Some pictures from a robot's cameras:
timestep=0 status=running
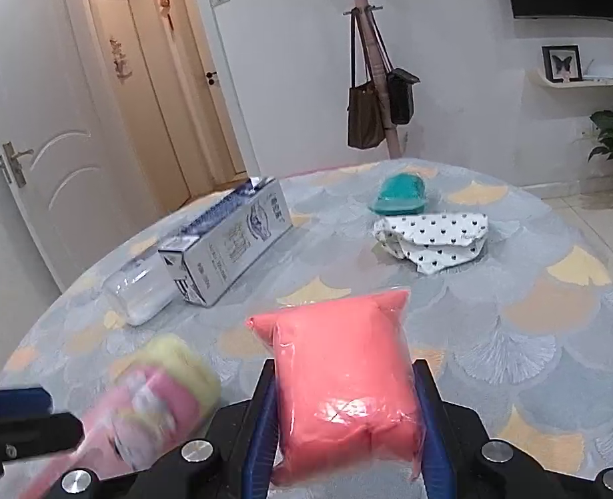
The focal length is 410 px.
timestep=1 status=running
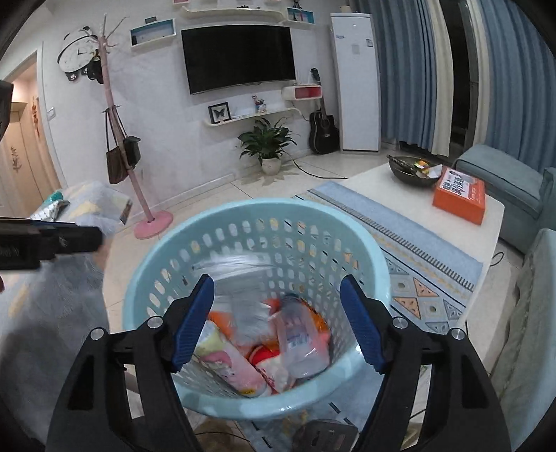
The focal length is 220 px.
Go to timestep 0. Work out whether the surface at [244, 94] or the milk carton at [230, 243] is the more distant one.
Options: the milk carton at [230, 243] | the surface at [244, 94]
the surface at [244, 94]
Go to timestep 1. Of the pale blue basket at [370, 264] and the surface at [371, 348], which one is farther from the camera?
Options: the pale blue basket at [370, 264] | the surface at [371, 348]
the pale blue basket at [370, 264]
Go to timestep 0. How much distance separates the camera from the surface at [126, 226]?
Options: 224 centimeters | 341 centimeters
224 centimeters
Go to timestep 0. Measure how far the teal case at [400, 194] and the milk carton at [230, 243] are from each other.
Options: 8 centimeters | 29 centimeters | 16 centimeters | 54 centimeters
16 centimeters
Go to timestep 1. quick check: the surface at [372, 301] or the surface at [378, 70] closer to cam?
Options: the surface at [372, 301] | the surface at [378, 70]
the surface at [372, 301]
